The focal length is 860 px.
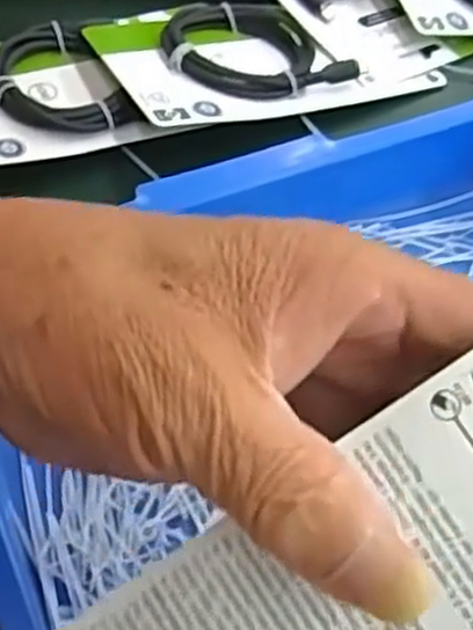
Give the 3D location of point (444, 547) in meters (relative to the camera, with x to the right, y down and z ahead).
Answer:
(0.044, 0.048, 0.184)

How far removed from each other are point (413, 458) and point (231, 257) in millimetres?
58

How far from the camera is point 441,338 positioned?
0.645 feet

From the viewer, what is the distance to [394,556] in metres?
0.17

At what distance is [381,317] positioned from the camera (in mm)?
193

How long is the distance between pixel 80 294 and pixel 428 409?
0.08 meters

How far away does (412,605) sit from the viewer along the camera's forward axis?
0.17 meters

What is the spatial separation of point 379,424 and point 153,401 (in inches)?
1.98

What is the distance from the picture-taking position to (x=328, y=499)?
0.555ft

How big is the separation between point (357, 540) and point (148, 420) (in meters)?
0.05

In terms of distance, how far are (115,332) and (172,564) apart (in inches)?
2.15

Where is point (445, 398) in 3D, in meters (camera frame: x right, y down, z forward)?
(0.045, 0.018, 0.185)

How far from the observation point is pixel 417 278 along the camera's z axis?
0.19 m

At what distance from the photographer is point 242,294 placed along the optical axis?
7.24 inches

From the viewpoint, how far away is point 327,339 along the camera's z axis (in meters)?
0.19

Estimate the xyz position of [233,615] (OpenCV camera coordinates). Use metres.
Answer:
(-0.001, 0.064, 0.189)

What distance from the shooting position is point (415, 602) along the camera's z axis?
16.7cm

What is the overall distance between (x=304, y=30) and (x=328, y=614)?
0.36 meters
